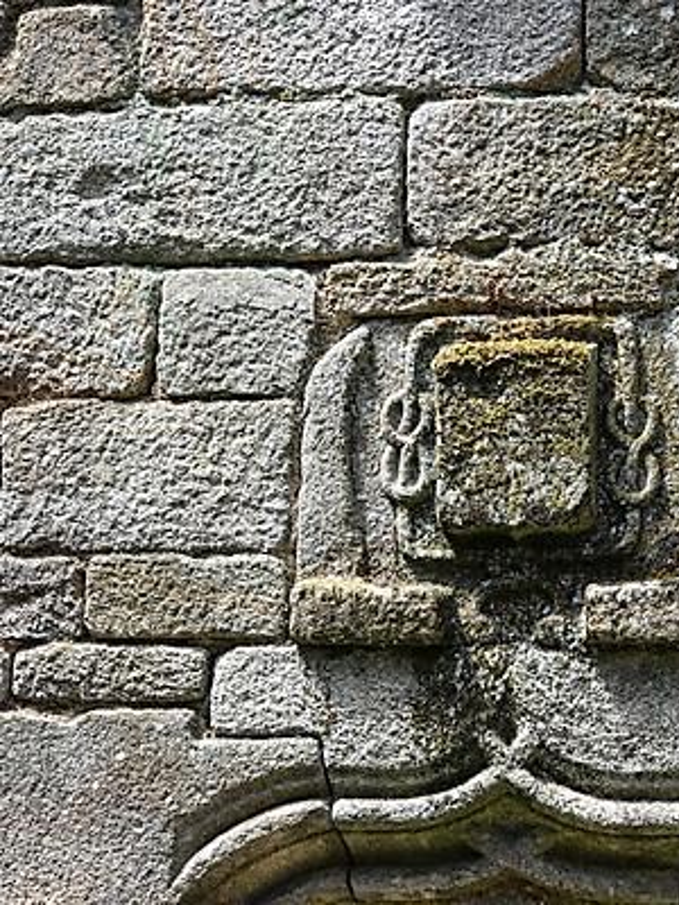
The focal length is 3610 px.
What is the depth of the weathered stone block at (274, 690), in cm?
692.2
